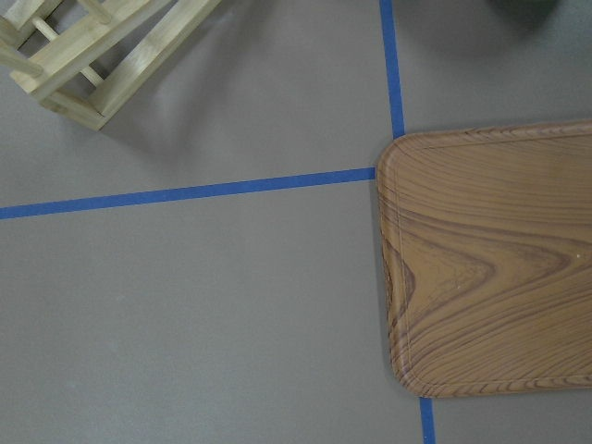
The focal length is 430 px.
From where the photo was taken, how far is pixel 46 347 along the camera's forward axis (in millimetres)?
374

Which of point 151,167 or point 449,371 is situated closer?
point 449,371

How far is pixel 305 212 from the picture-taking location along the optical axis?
1.189 ft

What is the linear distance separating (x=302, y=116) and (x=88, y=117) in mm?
171

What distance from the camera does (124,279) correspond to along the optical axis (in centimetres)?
37.0

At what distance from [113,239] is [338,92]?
0.751 feet

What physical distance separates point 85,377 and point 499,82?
0.430 m

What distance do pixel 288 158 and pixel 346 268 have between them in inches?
4.12

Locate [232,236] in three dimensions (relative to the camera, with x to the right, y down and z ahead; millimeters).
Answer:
(-54, 10, 366)

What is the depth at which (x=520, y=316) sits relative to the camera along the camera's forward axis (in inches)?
13.46

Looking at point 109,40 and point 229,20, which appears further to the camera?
point 229,20

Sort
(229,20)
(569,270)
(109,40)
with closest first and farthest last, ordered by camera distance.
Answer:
(109,40)
(569,270)
(229,20)

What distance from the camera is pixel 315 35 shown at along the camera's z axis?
0.360m

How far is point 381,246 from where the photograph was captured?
0.354 m

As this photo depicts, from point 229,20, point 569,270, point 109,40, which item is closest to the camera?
point 109,40

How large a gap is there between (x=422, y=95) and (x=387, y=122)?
0.036 meters

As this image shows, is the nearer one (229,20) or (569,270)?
(569,270)

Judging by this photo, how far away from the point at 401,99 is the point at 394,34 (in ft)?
0.178

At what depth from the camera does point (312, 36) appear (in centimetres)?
36.0

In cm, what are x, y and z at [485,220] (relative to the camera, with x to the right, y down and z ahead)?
(15.0, -0.3, 34.2)

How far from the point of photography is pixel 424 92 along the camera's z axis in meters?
0.356

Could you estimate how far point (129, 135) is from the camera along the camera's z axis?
1.211ft

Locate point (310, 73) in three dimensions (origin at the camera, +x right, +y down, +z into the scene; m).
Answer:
(0.012, -0.127, 0.361)
